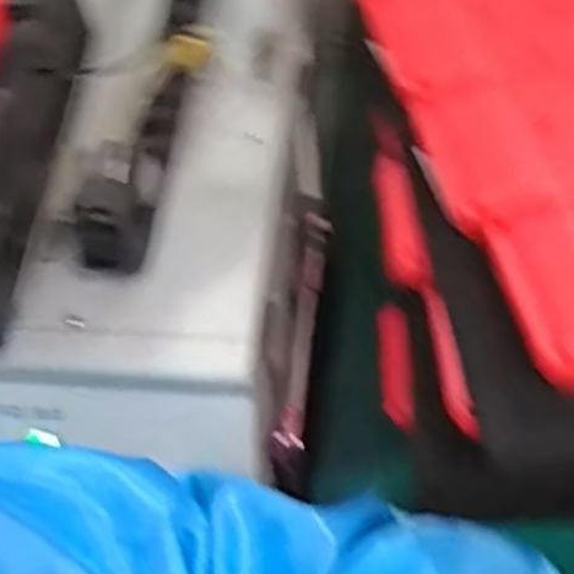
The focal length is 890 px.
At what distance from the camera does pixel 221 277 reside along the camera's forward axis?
0.424 meters

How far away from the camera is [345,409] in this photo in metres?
0.478

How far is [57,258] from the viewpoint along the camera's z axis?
447 millimetres

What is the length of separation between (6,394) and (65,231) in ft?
0.286

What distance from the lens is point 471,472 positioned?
317mm

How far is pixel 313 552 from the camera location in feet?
1.199

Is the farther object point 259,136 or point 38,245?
point 259,136

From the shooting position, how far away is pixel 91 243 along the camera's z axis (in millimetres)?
403

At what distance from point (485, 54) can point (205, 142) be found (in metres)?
0.175

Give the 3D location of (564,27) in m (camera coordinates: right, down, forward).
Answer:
(0.109, -0.103, 0.362)

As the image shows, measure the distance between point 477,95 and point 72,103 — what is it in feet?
0.664

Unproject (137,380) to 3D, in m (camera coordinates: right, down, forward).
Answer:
(-0.072, 0.045, 0.423)

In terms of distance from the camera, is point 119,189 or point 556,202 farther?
point 119,189

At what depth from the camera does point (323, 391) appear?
19.18 inches

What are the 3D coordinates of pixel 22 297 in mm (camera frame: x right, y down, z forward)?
(-133, 5, 436)

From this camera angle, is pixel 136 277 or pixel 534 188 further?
pixel 136 277

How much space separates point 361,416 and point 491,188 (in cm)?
18.2

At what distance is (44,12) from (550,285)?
0.280m

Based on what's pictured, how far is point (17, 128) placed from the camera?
40.5cm

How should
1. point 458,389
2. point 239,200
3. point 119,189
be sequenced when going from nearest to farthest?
1. point 458,389
2. point 119,189
3. point 239,200

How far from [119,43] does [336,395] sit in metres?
0.237

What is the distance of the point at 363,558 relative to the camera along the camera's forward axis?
0.355m

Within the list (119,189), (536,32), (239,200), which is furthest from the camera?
(239,200)
